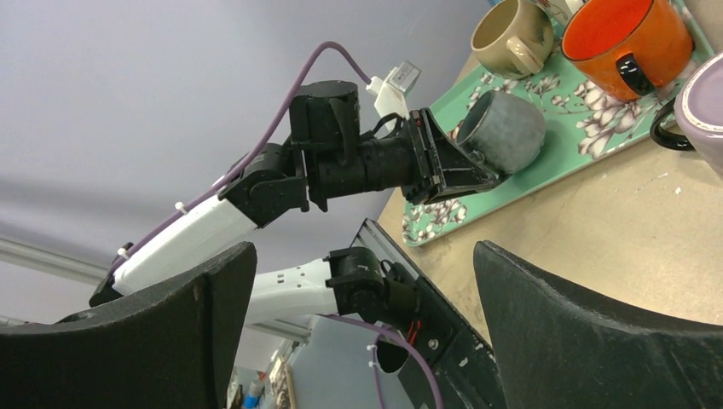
TCP to the black handle at pixel (631, 72) along tool axis	21.3 centimetres
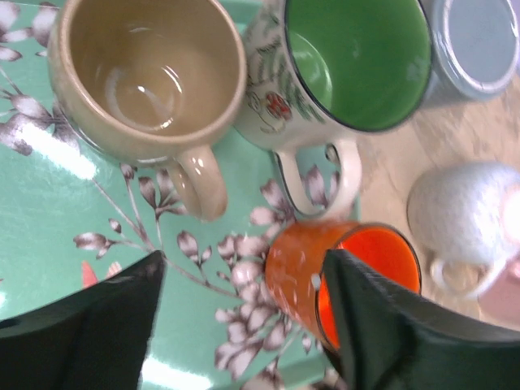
TCP to the green floral tray at pixel (43, 215) along tool axis	6.0 centimetres
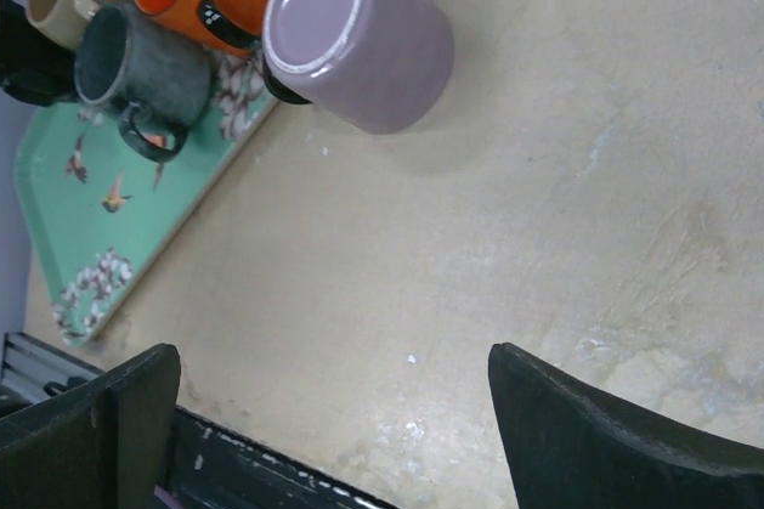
TCP to the mauve mug at pixel (360, 54) along tool axis	19.3 centimetres
